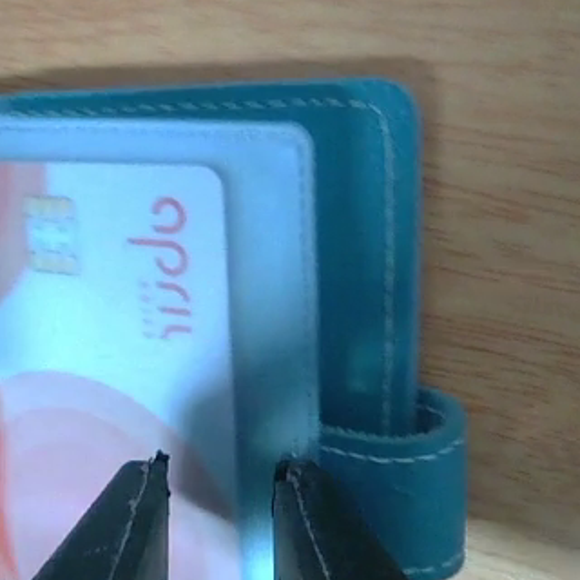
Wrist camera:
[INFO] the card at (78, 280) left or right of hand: Left
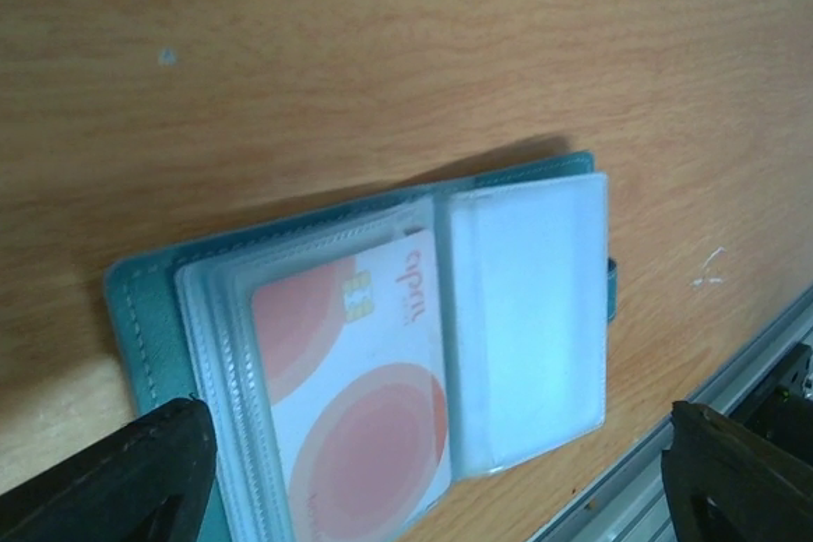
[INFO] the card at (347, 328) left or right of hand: Left
